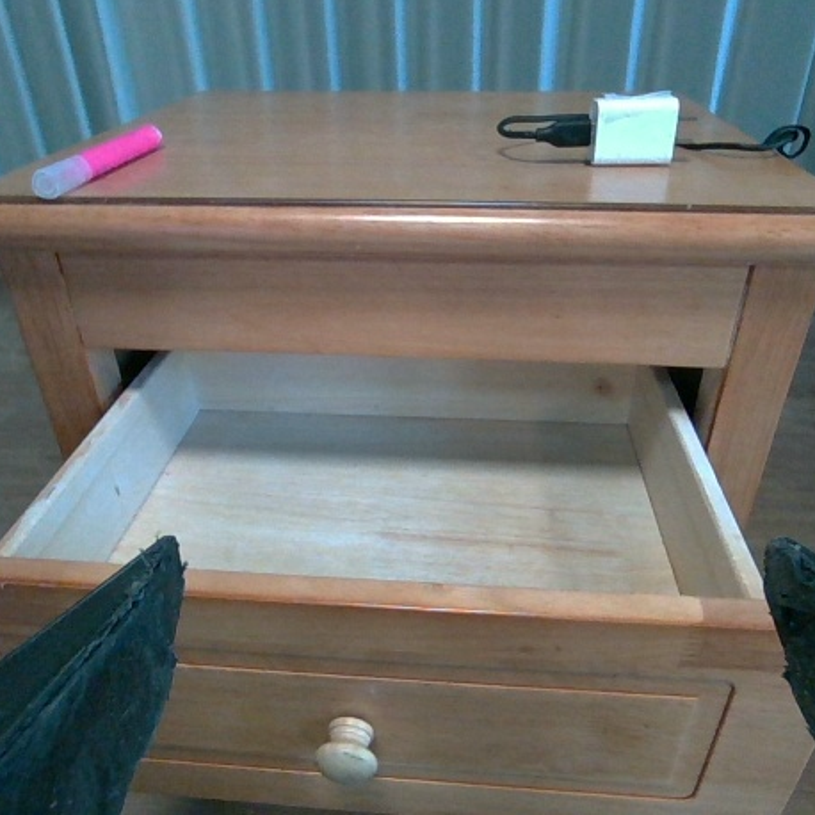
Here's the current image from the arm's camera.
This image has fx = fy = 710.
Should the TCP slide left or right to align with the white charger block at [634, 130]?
right
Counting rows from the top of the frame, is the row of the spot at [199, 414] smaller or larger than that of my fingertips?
smaller
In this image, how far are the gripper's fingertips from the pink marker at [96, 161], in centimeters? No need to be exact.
approximately 40 centimeters
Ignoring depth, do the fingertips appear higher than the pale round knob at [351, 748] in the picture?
yes
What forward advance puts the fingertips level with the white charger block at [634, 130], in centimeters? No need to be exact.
approximately 36 centimeters
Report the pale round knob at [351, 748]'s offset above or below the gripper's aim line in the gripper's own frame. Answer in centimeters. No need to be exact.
down 18 centimeters
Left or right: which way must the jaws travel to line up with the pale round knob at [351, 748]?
left
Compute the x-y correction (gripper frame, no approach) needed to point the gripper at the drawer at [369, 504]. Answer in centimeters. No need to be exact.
left 3 centimeters, down 22 centimeters
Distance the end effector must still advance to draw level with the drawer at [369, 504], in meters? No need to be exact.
approximately 0.28 meters
